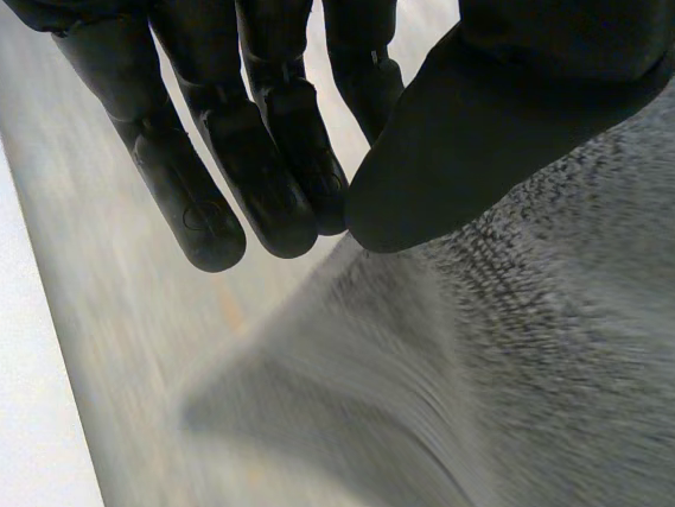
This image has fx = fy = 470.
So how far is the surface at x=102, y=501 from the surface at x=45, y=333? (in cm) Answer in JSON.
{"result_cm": 22.6}
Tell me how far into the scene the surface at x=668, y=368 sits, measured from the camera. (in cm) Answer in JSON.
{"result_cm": 52.7}
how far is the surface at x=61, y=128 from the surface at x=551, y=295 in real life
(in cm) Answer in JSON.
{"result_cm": 75.6}
